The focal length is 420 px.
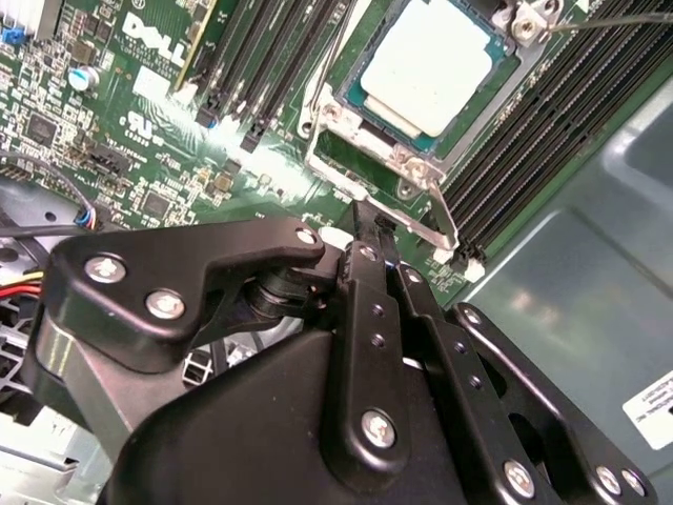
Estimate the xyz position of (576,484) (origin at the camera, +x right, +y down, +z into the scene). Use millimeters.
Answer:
(47, 46, 80)

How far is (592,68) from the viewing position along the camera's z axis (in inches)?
6.84

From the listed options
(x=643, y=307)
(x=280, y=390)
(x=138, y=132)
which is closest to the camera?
(x=280, y=390)

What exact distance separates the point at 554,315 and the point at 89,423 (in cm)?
17.0

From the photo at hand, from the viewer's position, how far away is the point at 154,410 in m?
0.063

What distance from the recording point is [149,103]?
0.183 m

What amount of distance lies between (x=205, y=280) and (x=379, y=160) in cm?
12.9

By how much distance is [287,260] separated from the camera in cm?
10.4

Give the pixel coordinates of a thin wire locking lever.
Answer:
(446,215)

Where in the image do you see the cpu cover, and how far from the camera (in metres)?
(368,130), 0.184 metres

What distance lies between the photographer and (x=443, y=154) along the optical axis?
193mm

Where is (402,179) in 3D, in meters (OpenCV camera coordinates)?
(0.032, -0.034, 0.200)

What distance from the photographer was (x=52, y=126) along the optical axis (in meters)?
0.187

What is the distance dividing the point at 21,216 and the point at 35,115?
6.8cm

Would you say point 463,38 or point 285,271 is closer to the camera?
point 285,271

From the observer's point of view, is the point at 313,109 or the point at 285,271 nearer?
the point at 285,271

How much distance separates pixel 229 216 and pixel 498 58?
141 mm

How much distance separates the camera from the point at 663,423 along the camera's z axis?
0.121m

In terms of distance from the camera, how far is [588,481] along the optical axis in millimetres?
78
